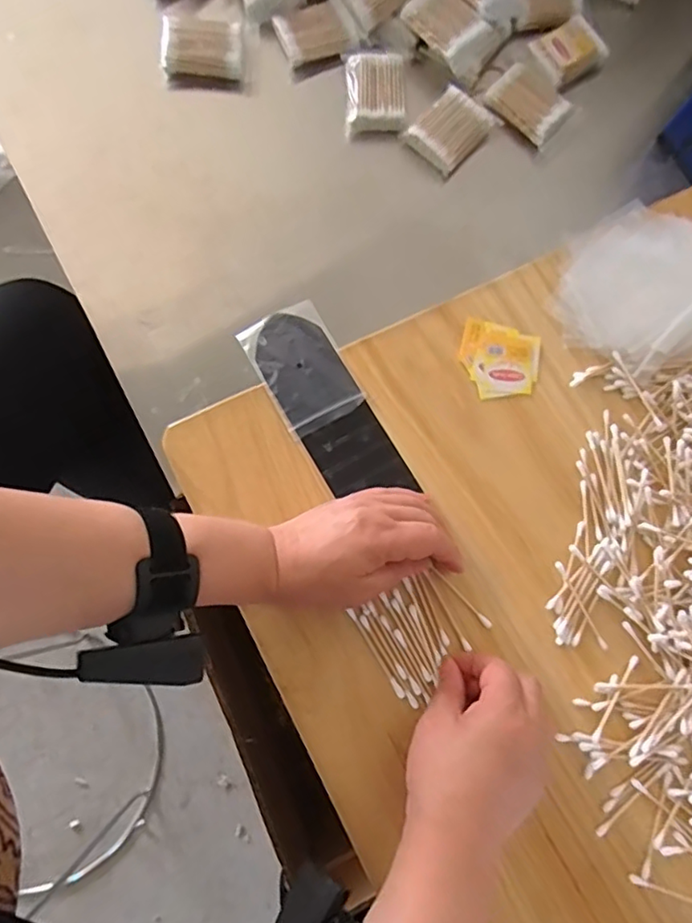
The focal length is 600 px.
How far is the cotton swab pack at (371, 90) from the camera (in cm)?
58.6
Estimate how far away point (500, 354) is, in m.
0.483
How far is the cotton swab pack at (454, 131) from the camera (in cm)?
58.2
